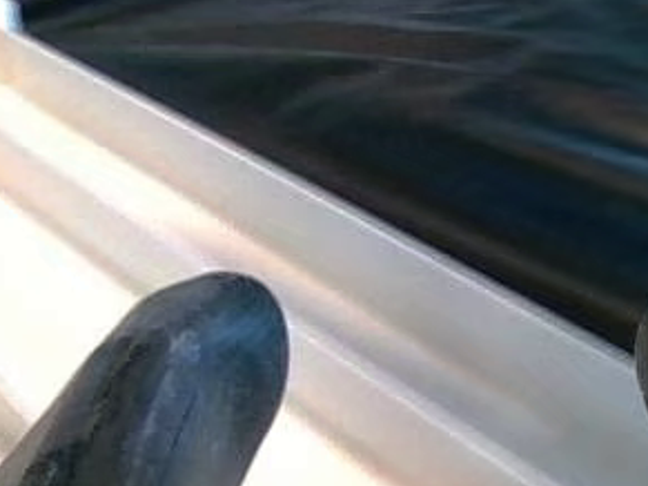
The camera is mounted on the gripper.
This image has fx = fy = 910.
### what is distance of point (210,453) to the camera
Round it.
around 3 inches

### From this vantage point, how far off is point (230,226)? Round it.
around 11 inches

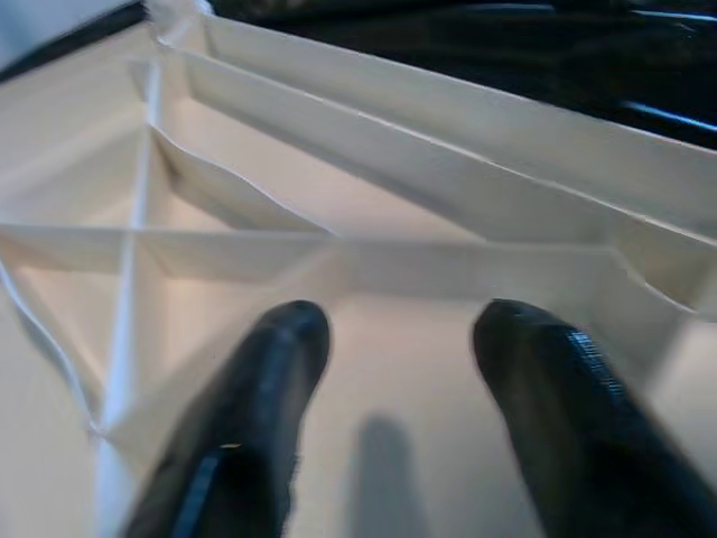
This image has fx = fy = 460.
### what is distance of point (626,222) to the camera
Round it.
around 5 inches

### From this vantage point, how far off is point (283,388)? Round it.
around 3 inches

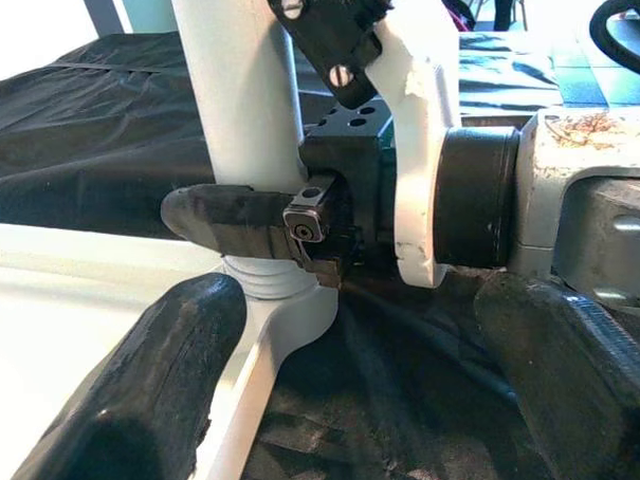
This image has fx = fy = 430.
### what is distance of point (36,275) to the camera
Round it.
around 9 inches

### From this vantage point, how far off is point (407,100)? Round it.
around 4 inches

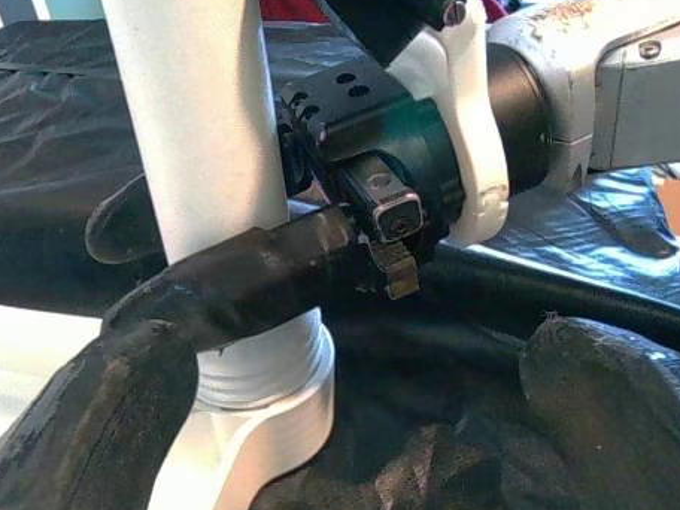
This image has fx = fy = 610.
### what is distance of point (170,428) to the camera
Round it.
around 3 inches

### From this vantage point, how far off is point (81,364)? Round it.
around 3 inches

